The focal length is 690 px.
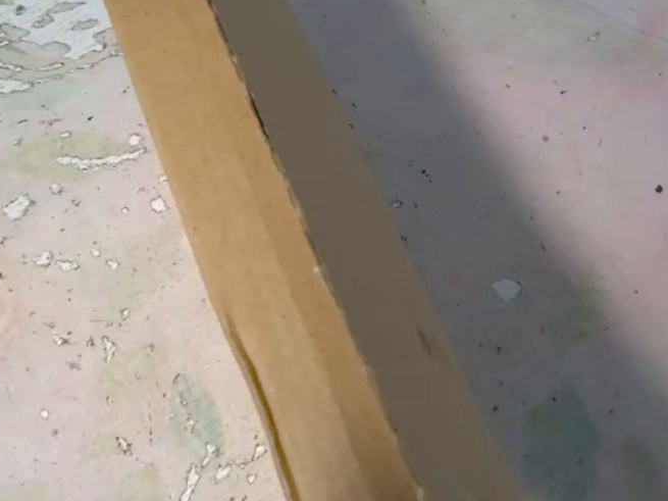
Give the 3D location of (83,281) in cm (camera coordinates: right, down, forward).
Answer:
(-11.0, 1.2, 30.8)

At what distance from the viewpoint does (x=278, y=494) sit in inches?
11.11

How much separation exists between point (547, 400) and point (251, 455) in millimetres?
124

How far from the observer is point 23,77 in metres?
0.34

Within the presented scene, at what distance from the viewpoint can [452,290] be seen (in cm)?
30.7

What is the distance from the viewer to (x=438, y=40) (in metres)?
0.35

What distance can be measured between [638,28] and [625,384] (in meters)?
0.17

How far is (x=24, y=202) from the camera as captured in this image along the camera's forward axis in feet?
1.05

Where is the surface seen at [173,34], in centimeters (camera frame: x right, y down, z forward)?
(-4.4, -5.6, 18.8)

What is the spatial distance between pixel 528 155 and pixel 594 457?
12.8 centimetres

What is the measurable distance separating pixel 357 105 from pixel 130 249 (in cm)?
12.5

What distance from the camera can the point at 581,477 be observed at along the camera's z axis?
28.5cm

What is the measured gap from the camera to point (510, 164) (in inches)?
12.83

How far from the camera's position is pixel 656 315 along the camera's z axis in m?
0.30

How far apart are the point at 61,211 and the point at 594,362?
24.4cm

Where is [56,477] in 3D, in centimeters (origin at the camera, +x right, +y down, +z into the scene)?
(-11.0, 8.3, 28.4)

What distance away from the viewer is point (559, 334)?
0.30m
